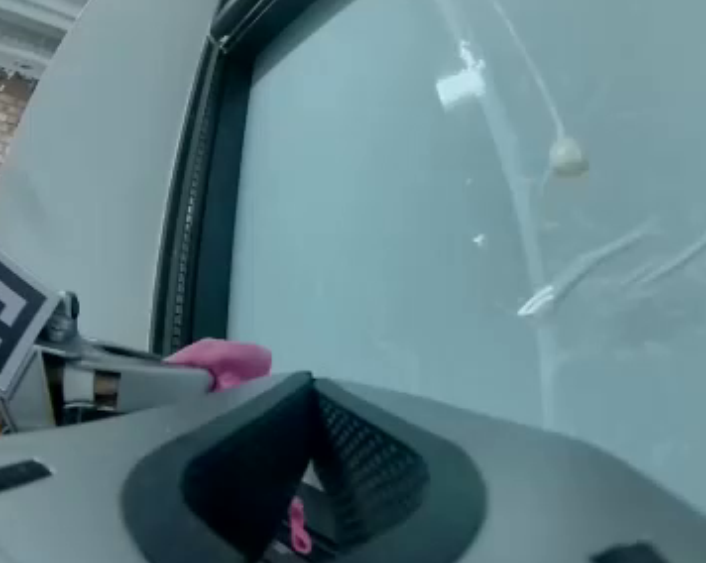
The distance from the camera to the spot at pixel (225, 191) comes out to 420 mm.
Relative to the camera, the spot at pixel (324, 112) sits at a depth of 331 mm.
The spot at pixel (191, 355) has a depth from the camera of 220 mm.
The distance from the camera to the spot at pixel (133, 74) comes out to 358 mm.
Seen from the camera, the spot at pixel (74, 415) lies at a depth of 131 mm.
